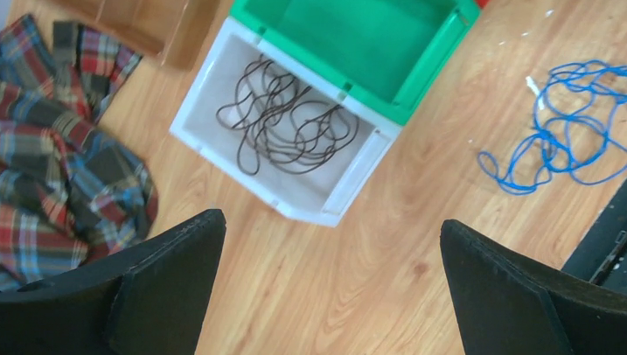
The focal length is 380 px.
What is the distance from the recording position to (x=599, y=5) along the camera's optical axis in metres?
0.318

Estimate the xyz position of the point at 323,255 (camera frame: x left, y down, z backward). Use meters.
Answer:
(-0.011, 0.088, -0.425)

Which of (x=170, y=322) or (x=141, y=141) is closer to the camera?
(x=170, y=322)

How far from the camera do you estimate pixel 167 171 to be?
0.460 metres

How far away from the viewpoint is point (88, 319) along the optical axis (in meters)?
0.070

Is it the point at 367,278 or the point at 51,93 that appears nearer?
the point at 367,278

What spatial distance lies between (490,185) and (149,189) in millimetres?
385

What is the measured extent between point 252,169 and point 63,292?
295 millimetres

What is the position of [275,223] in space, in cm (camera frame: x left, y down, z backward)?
(4.3, 5.2, -43.4)

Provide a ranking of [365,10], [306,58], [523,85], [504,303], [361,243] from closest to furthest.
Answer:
1. [504,303]
2. [306,58]
3. [523,85]
4. [365,10]
5. [361,243]

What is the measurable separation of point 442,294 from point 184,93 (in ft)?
1.188

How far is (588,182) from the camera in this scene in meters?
0.342

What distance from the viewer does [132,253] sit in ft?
0.330

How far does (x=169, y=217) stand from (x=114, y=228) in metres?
0.066

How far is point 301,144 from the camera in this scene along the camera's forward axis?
406 mm

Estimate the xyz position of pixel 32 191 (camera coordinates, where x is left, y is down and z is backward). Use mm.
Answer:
(342, 16, -474)

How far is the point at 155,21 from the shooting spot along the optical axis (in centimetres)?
42.9

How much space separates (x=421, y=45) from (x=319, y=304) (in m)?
0.300

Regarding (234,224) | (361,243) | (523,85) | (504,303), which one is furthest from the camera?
(234,224)

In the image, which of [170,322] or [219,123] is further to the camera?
[219,123]

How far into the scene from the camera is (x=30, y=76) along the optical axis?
0.476 metres

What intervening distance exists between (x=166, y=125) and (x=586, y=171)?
1.469ft

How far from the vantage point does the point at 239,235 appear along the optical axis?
0.448m
